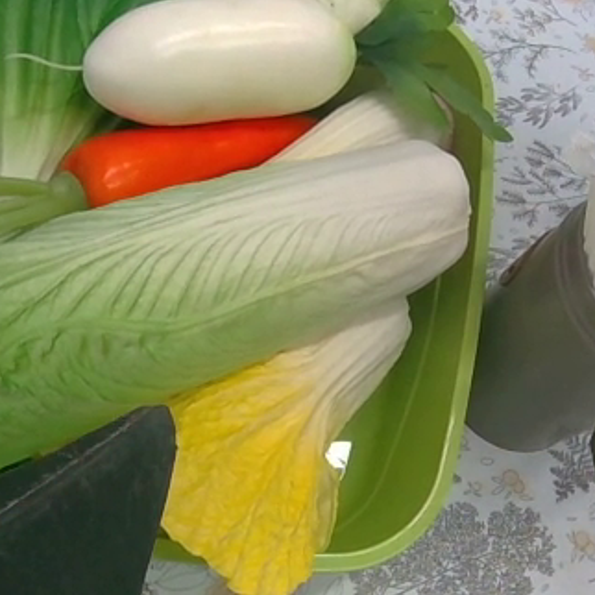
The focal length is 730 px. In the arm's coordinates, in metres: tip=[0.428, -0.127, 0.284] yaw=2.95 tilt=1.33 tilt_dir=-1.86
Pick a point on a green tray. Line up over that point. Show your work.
Green tray: pixel (407, 433)
Where the gripper would land: (257, 534)
Gap right in the image ≈ 0.092 m
Gap up in the image ≈ 0.073 m
Image right, in the arm's axes = (cos(yaw), sin(yaw)) = (cos(2.95), sin(2.95)) = (-0.982, 0.190)
Image up, in the arm's axes = (-sin(yaw), cos(yaw)) = (-0.190, -0.982)
Move = gap right × image right + gap up × image up = 0.092 × (-0.982, 0.190) + 0.073 × (-0.190, -0.982) = (-0.104, -0.054) m
Goal = tip + move = (0.428, -0.127) + (-0.104, -0.054) = (0.324, -0.181) m
Distance to move = √((-0.104)² + (-0.054)²) = 0.117 m
Lined up already (within 0.02 m)? 0.117 ≥ 0.02, so no
